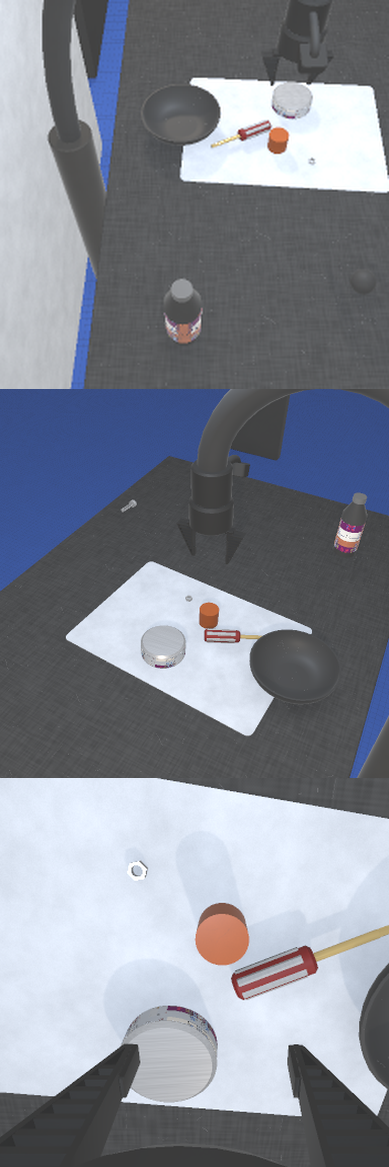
Q: distance between the cylinder at <223, 934> and the nut at <131, 872> in cm? Digits only.
Answer:
8.5
Is the camera closer to the spot at pixel <188, 968> than to the cylinder at <223, 934>? True or false?
Answer:
False
How far does the camera sit from the can at <172, 1053> in cm? Digits only.
Answer:
31.2
Give me the depth of the screwdriver at <291, 966>. In cm, please. Digits only.
Answer:
28.4
i need the depth for the spot at pixel <368, 923>
In cm, please. Digits only.
Answer:
29.0
